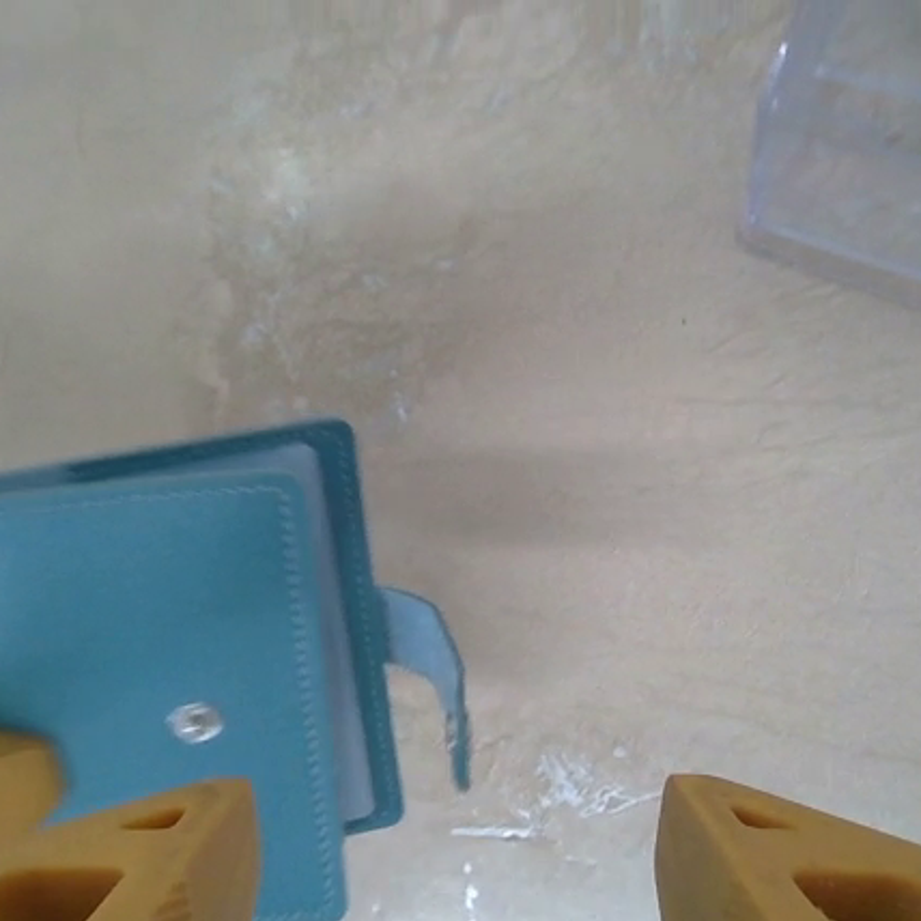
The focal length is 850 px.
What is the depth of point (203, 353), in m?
0.300
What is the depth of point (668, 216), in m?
0.236
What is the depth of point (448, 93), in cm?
26.5
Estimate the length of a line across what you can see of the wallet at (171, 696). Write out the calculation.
Physical span: about 9.3 cm
Opposite edges: (1, 728), (451, 646)
Apparent span = sqrt((451 - 1)^2 + (728 - 646)^2) = 457 px
